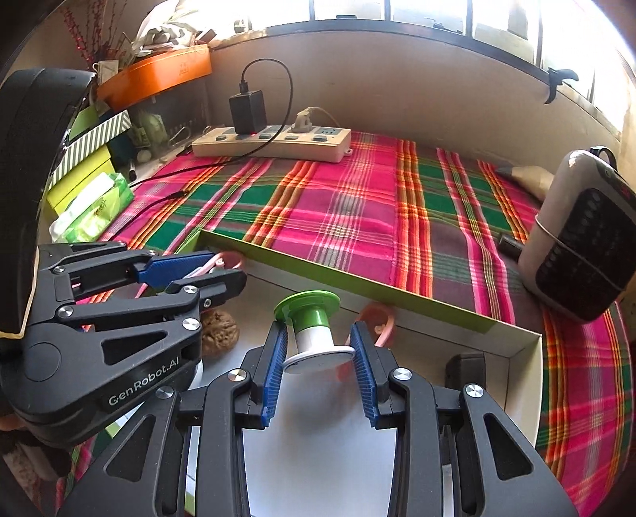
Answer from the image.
### How far away does pixel <431, 351> sit from the point where this was shot? Round it. Write numbers in words.
Thirteen centimetres

### How far away does pixel <313, 122> sit from the point where this was shot? Round it. Write numbers in words.
Thirty-five centimetres

### How far away does pixel <151, 226> sit from the point where this was shot? Round it. Write numbers in words.
Twenty-three centimetres

### How far away does pixel <473, 172> sit from the point where this was shot? Round it. Write numbers in words.
Twenty-nine centimetres

### How far away does pixel <322, 71> sit from the point where this was shot? Round it. Write numbers in words.
Thirty-four centimetres

### How far away does pixel <148, 243> sit from the point where this was shot? Round it. Write numbers in words.
Twenty-one centimetres

### Give me the range from the camera to pixel <493, 358>. Round it. Write numbers in words.
Twelve centimetres

### How far is pixel <322, 71> away from pixel <148, 243>? Round it. Write numbers in words.
Forty centimetres

